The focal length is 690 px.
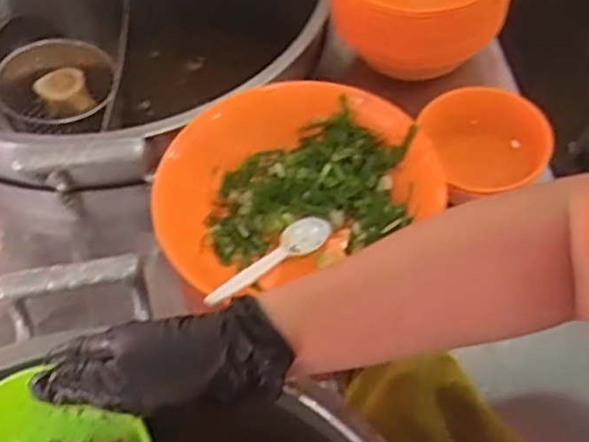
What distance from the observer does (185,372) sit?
1.196ft

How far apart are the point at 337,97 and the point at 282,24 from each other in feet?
1.374

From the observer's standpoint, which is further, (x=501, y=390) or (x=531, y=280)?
(x=501, y=390)

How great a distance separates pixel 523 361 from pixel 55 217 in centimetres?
44.3

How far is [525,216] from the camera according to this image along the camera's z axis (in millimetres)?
369

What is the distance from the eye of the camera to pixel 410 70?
2.152 ft

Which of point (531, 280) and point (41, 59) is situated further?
point (41, 59)

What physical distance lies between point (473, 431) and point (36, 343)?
0.312 m

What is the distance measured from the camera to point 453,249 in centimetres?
37.4

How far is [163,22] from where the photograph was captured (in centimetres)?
103.6

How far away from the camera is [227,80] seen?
3.219ft

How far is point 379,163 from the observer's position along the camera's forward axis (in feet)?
1.930

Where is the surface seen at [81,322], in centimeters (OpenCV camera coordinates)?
(-17.4, 8.3, 55.3)

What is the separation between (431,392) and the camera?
0.482 m

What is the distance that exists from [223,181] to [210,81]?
41.1cm

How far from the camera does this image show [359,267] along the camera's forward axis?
1.266 ft

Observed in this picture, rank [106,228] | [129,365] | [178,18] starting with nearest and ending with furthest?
[129,365] → [106,228] → [178,18]

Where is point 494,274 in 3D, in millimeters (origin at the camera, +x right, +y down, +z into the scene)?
(108, 29, 375)

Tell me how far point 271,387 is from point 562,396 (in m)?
0.241

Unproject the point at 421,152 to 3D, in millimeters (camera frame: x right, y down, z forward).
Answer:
(103, -55, 569)

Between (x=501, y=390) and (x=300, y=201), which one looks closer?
(x=501, y=390)

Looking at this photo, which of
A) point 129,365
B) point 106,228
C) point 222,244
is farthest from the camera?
point 106,228

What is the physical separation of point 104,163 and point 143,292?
0.386 feet
